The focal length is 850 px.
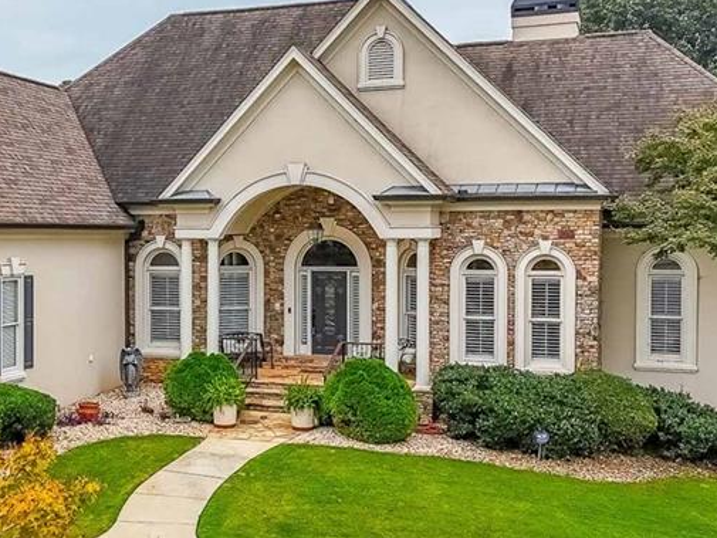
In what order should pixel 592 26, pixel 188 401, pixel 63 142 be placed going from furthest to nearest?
pixel 592 26
pixel 63 142
pixel 188 401

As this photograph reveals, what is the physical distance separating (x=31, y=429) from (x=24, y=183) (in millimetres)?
5367

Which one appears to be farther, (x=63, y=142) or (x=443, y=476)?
(x=63, y=142)

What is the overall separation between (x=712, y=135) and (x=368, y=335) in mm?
8173

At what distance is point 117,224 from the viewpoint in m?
18.9

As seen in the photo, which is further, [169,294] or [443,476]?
[169,294]

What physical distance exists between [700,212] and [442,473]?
690cm

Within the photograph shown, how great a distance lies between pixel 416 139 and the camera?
748 inches

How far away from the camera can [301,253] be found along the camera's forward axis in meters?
20.6

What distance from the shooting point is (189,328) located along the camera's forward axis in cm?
1872

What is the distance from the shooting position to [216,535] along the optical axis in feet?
35.2

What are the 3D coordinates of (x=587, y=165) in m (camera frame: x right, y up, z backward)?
(4.97, 2.30, -19.98)

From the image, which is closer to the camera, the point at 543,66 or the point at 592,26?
the point at 543,66

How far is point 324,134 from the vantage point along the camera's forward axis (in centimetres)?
1781

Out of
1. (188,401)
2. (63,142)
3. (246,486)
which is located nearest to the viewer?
(246,486)

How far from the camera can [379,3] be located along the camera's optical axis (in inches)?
745

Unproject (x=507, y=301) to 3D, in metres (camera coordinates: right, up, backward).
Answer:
(2.97, -0.66, -18.17)

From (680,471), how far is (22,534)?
14.2 m

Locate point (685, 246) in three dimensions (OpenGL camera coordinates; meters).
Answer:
(5.93, 0.42, -16.95)

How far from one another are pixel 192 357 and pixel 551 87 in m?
11.0

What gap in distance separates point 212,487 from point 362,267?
28.4ft

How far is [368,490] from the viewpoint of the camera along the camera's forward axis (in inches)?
512

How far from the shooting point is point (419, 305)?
1808cm
